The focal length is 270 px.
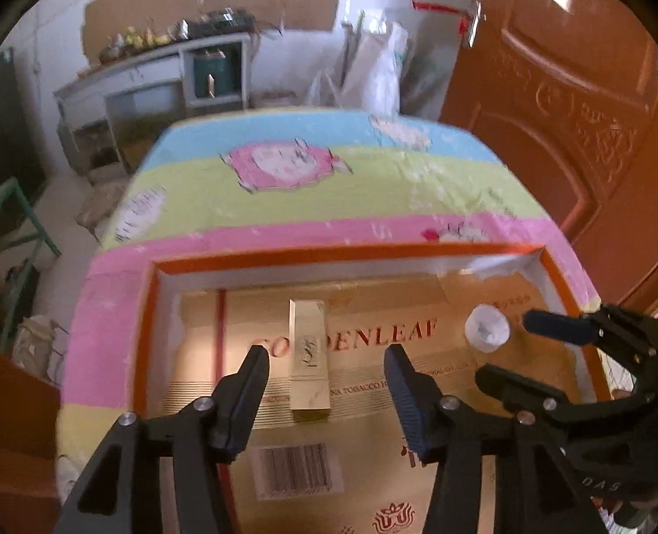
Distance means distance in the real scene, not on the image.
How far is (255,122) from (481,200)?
315mm

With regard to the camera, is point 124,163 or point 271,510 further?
point 124,163

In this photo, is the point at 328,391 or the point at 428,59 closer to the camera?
the point at 328,391

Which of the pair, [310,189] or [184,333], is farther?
[310,189]

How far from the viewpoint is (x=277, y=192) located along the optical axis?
235 millimetres

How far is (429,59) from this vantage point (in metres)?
1.04

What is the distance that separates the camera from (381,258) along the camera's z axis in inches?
6.55

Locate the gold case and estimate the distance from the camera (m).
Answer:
[309, 360], 0.121 m

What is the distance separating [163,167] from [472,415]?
34.5 cm

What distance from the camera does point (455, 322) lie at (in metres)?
0.16

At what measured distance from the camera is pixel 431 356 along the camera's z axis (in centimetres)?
14.7

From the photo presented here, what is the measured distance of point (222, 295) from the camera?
0.526 ft

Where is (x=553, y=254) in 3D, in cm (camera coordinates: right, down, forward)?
(26.5, -1.9, 23.9)

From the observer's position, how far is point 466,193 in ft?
0.91

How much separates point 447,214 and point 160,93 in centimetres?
180.9

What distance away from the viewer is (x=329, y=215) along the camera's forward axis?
0.22m

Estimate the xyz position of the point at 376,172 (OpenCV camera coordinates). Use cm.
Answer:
(5.0, -10.0, 27.1)

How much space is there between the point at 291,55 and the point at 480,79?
1.30 m
